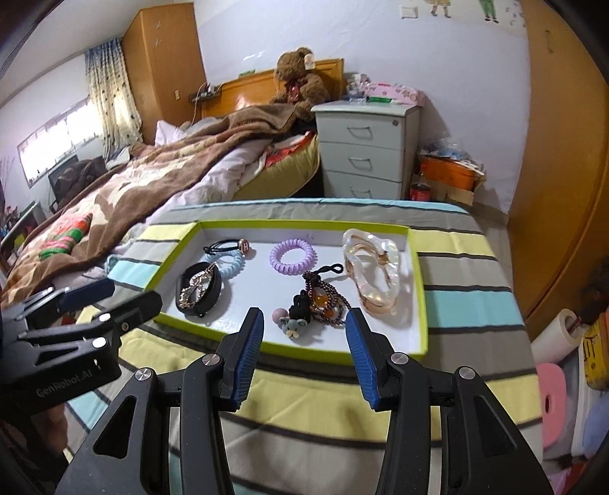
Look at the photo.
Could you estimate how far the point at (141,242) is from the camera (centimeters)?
about 35.7 centimeters
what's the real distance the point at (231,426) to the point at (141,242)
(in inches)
about 14.2 inches
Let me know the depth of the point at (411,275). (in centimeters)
about 21.4 centimeters
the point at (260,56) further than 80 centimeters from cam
yes
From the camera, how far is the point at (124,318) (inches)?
about 3.9 inches
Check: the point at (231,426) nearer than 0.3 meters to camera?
yes
